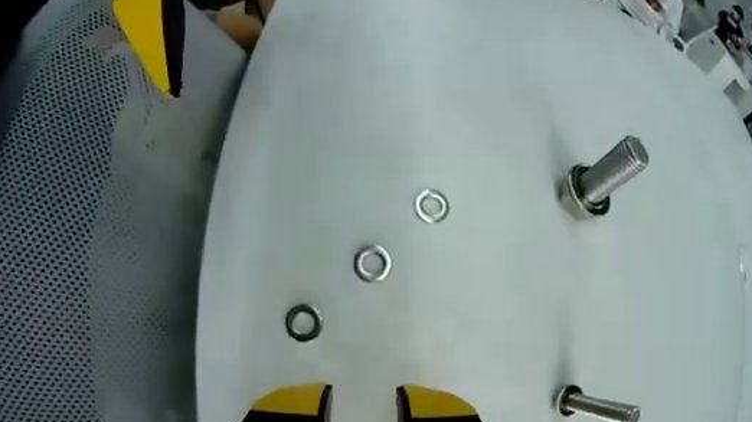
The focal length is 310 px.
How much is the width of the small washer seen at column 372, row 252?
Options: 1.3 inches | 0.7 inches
0.7 inches

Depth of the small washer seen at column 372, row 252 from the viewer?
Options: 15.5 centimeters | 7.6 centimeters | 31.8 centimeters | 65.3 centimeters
15.5 centimeters

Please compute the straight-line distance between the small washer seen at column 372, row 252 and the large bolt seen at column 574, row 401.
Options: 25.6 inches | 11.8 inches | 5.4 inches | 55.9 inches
5.4 inches

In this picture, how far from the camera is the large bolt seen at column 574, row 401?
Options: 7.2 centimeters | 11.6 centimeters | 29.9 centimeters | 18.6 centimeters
11.6 centimeters

